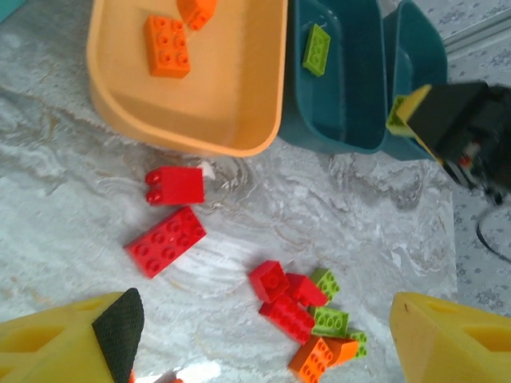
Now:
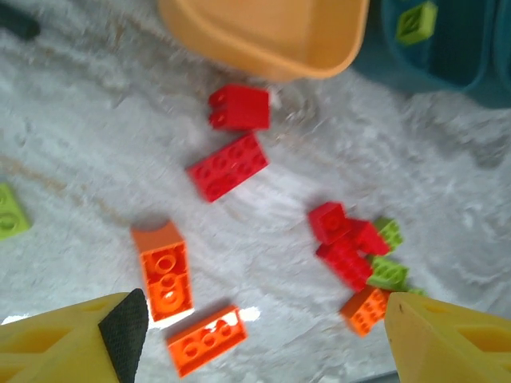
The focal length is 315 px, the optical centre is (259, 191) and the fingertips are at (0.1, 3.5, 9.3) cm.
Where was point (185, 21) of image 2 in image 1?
[117, 117]
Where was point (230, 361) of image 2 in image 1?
out of view
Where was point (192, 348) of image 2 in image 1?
out of view
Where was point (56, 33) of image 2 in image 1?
out of view
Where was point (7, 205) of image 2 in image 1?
out of view
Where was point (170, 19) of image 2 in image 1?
[103, 112]
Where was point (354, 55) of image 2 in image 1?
[273, 135]
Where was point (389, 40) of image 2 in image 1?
[305, 118]
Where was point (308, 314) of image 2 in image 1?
[257, 374]
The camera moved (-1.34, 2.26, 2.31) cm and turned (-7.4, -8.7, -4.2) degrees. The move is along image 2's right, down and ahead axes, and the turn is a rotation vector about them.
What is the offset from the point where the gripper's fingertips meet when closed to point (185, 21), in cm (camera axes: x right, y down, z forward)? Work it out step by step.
Match in image 1: (117, 117)
Lens distortion: small
Without the rotation = (117, 117) rotated by (7.4, 8.7, 4.2) degrees = (174, 69)
Parallax in y = 69 − 21 = 48 px
Pixels from centre = 69 − 191 = -122 px
Depth = (focal length × move down − pixels from centre × move ahead) / parallax = (315 × 2.26 − (-122) × 2.31) / 48 = (711.9 − (-281.82)) / 48 = 993.72 / 48 = 20.7 cm
Right of the camera ≈ -4.9 cm
Down from the camera ≈ -11.4 cm
Offset = (right, down, depth) − fingertips = (-4.9, -11.4, 20.7) − (0.1, 3.5, 9.3) = (-5.0, -14.9, 11.4) cm
Between the fingers? no
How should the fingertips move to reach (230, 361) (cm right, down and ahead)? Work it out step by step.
Match in image 1: out of view, so can't triangulate
Estimated depth ≈ 28.3 cm
Right of the camera = (x − centre x) × depth / focal length = (230 − 259) × 28.3 / 315 = -2.6 cm
Down from the camera = (y − centre y) × depth / focal length = (361 − 191) × 28.3 / 315 = 15.3 cm
Offset = (right, down, depth) − fingertips = (-2.6, 15.3, 28.3) − (0.1, 3.5, 9.3) = (-2.7, 11.8, 19.0) cm
Between the fingers? no
